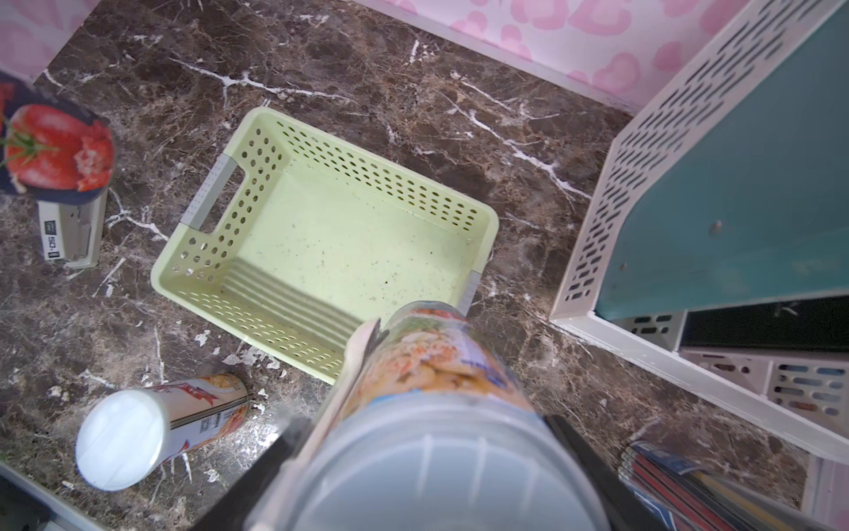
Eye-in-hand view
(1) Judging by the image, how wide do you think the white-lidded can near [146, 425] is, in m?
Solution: 0.059 m
